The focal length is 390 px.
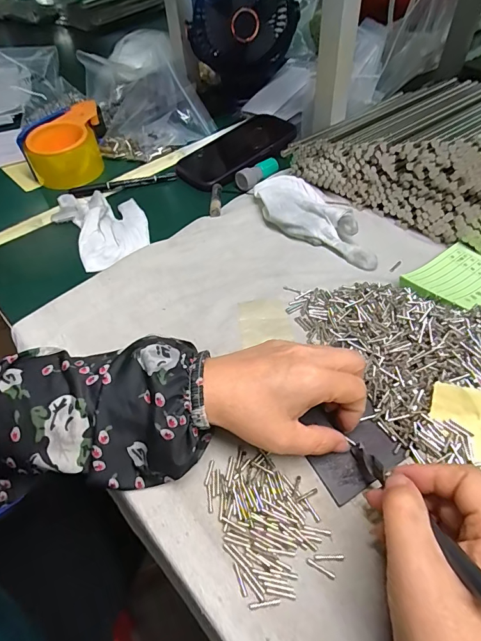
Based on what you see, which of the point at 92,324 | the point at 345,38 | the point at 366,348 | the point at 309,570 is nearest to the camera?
the point at 309,570

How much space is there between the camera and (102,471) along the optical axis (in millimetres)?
255

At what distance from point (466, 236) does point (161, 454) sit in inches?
13.90

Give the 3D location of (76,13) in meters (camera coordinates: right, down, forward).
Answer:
(-0.458, -0.857, 1.083)

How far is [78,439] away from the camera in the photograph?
254mm

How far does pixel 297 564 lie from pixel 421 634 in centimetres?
8.2

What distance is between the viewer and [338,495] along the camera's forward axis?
0.853 ft

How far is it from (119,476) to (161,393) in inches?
2.69

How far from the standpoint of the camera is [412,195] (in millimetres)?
413

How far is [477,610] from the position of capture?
0.166 m

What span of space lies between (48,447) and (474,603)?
242 millimetres

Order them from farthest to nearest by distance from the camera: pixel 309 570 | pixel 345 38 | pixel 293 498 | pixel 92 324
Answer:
pixel 345 38
pixel 92 324
pixel 293 498
pixel 309 570

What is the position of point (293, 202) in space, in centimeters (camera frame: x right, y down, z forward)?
(6.0, -13.4, 44.3)

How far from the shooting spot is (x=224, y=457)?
27.9cm

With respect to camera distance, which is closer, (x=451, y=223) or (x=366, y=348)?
(x=366, y=348)

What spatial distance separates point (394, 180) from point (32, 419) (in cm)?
40.3

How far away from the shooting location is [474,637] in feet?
0.530

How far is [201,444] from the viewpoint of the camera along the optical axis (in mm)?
281

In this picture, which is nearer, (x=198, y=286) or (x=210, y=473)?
(x=210, y=473)

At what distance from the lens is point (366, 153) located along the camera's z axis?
411mm

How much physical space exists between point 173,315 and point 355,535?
232 millimetres

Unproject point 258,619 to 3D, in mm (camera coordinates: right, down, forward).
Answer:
(10, 167, 220)
